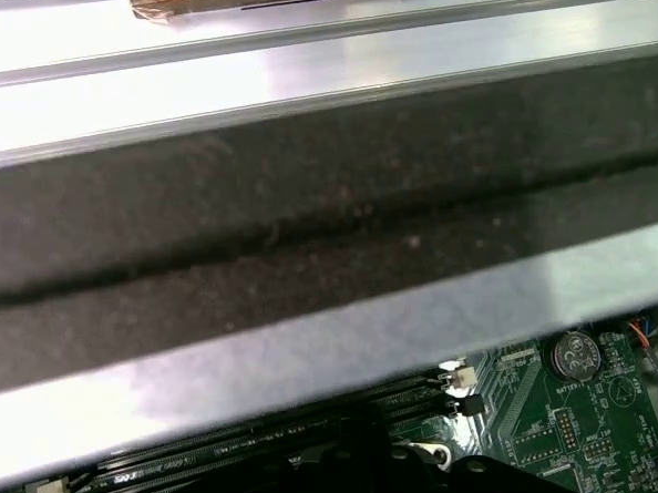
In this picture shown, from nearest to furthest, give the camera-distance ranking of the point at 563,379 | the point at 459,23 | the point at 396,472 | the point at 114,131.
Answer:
the point at 396,472
the point at 563,379
the point at 114,131
the point at 459,23

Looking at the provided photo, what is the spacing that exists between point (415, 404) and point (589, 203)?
0.154m

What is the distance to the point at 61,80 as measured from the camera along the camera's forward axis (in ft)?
0.683

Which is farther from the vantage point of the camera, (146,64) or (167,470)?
(146,64)

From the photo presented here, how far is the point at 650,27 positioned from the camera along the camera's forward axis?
252 millimetres

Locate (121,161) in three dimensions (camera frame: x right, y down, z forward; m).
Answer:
(-0.013, -0.005, 0.027)

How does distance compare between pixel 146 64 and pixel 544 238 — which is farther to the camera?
pixel 146 64

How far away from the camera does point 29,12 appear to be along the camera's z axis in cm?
21.3

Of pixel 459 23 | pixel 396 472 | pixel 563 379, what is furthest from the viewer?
pixel 459 23

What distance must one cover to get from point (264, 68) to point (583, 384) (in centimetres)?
20.6

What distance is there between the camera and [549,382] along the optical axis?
0.180 m

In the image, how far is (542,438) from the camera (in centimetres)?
17.5

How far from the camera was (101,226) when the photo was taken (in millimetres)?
26

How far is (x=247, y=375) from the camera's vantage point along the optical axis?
27 mm

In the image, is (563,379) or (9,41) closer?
(563,379)

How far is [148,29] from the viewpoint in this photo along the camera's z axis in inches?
8.53

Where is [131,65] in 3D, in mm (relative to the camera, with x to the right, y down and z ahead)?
(-96, -88, 213)

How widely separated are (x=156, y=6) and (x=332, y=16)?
0.087 m

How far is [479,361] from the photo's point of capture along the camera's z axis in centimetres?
17.9

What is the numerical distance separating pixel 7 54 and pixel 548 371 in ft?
0.935

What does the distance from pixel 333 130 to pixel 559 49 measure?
0.267 m

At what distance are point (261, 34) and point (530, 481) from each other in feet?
0.724

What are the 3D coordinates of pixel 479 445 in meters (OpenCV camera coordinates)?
(0.059, 0.079, 0.172)
